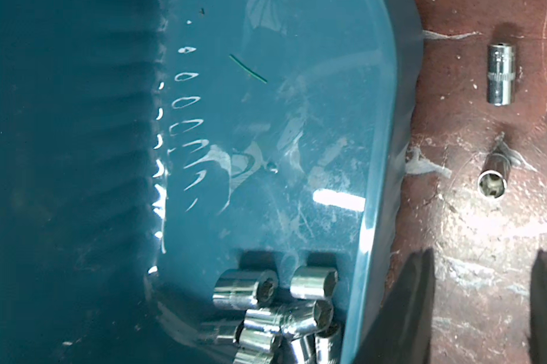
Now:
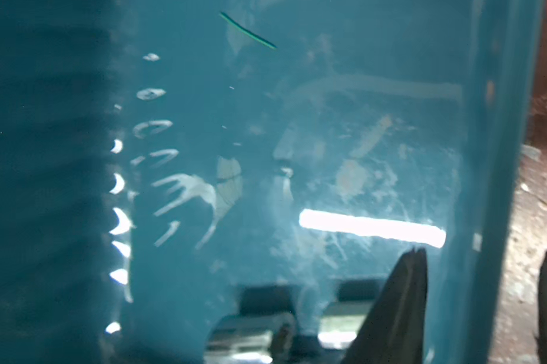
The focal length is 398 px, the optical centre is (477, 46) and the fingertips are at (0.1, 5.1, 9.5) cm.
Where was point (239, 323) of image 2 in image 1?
[238, 274]
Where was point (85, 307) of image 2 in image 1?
[134, 255]
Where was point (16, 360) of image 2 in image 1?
[89, 287]
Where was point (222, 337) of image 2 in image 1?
[225, 284]
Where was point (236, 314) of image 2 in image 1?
[236, 268]
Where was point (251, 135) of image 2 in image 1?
[250, 141]
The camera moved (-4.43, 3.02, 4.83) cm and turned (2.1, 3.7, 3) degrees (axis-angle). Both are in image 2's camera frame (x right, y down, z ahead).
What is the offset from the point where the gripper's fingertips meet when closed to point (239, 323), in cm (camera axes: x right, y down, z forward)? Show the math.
Match in image 1: (238, 274)
Lens distortion: small
Without the rotation = (238, 274) rotated by (-2.1, -3.7, -3) degrees = (209, 318)
Shift in x = 209 - 239 = -30 px
Pixels from centre = 209 - 477 = -268 px
Depth = (focal length * move right - pixels from centre * move ahead) / shift = (398 * (-4.43) - (-268) * 4.83) / (-30) = (-1763.14 - (-1294.44)) / (-30) = -468.7 / (-30) = 15.6 cm
Right of the camera: about -9.3 cm
Down from the camera: about 10.2 cm
Offset = (right, down, depth) - fingertips = (-9.3, 10.2, 15.6) - (0.1, 5.1, 9.5) = (-9.4, 5.1, 6.1) cm
Between the fingers? no
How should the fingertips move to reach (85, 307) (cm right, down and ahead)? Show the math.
Match in image 1: (134, 255)
Lens distortion: small
Without the rotation = (134, 255) rotated by (-2.1, -3.7, -3) degrees = (91, 308)
Shift in x = 91 - 85 = 6 px, too small to triangulate
Depth: about 15.8 cm
Right of the camera: about -15.7 cm
Down from the camera: about 9.8 cm
Offset = (right, down, depth) - fingertips = (-15.7, 9.8, 15.8) - (0.1, 5.1, 9.5) = (-15.8, 4.7, 6.3) cm
Between the fingers? no
